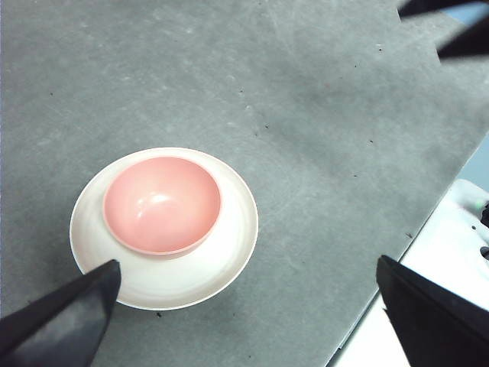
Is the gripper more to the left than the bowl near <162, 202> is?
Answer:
No.
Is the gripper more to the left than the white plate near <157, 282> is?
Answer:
No.
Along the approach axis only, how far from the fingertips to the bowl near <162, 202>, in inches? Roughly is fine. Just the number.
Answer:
11
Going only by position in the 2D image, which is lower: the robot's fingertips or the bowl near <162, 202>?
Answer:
The robot's fingertips.
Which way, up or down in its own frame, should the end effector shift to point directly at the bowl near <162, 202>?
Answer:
down
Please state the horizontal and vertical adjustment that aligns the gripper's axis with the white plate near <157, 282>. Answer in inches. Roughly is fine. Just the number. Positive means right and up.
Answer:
-4, -6
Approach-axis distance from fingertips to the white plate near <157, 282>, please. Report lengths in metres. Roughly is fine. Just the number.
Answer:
0.20
